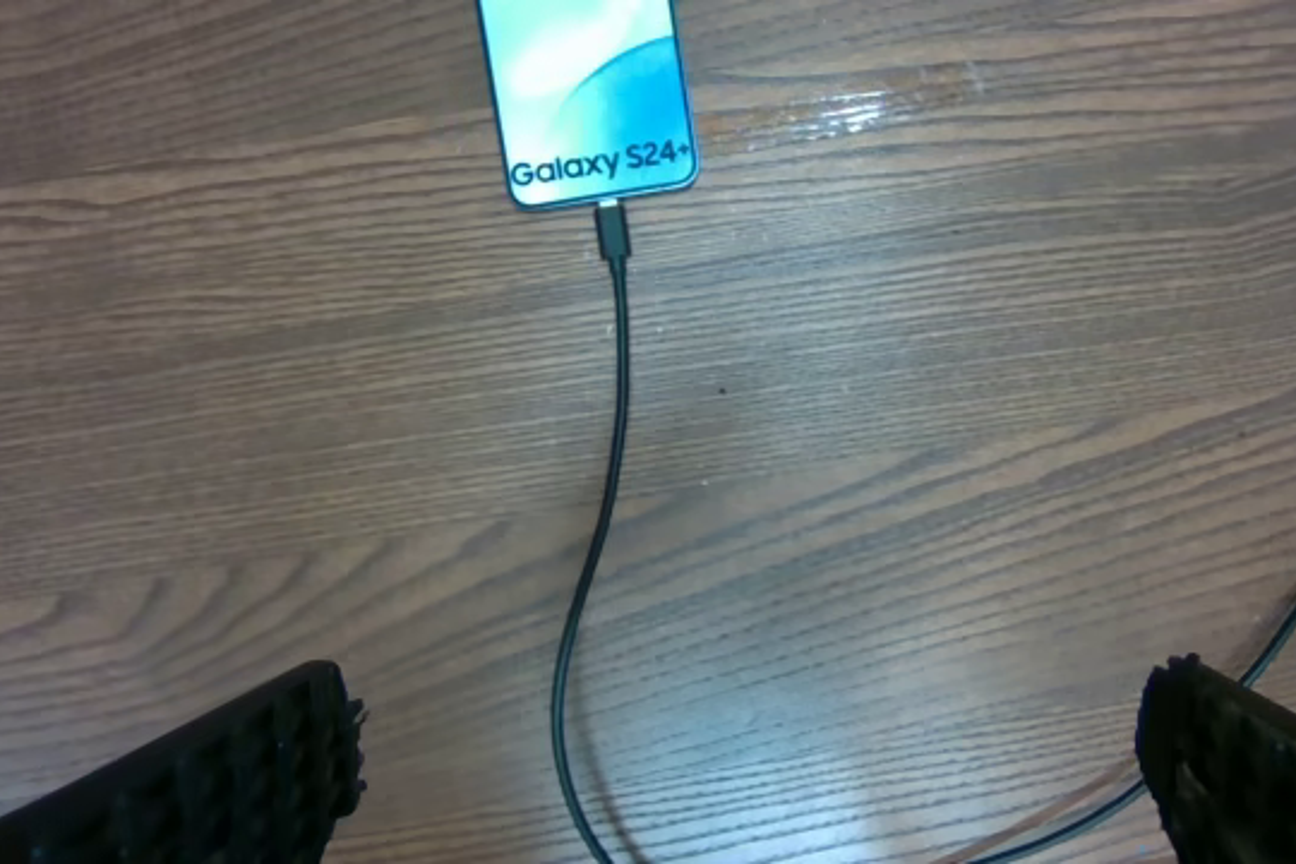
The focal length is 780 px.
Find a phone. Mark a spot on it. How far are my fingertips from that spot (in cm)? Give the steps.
Where the fingertips would meet: at (726, 709), depth: about 9.5 cm
Phone: at (584, 63), depth: about 29.8 cm
Forward = object depth - fingertip depth = 29.8 - 9.5 = 20.3 cm
Right of the fingertips: about -5.6 cm
Down from the fingertips: about -17.6 cm
Total distance = sqrt(forward^2 + right^2 + down^2) = sqrt(20.3^2 + (-5.6)^2 + (-17.6)^2) = 27.4 cm
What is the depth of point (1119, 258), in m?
0.319
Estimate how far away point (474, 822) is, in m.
0.326
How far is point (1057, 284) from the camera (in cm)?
31.9
